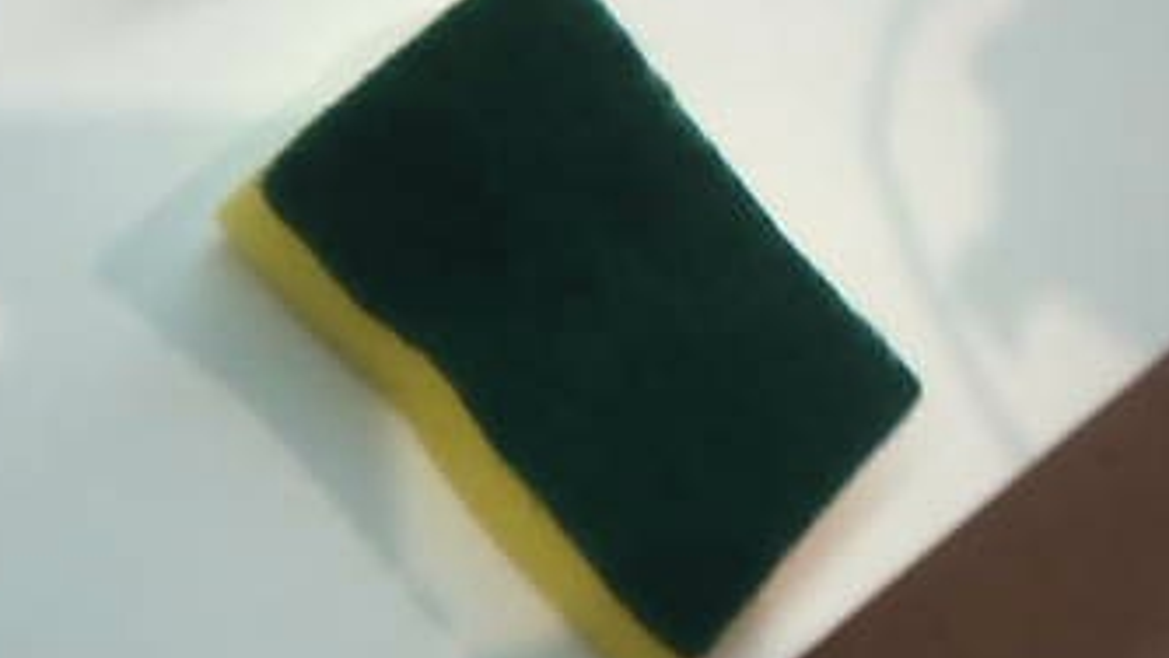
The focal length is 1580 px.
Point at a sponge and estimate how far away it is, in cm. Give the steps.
Pixel: (505, 225)
Edge pixels: (377, 71), (785, 547)
Span in the image = √((785 − 377)² + (547 − 71)²) = 627 px
True span ≈ 10.1 cm
Distance = focal length × true span / span in the image = 1580 × 10.1 / 627 = 25.5 cm
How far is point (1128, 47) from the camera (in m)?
0.36
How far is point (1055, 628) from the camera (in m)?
1.18
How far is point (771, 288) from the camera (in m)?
0.27
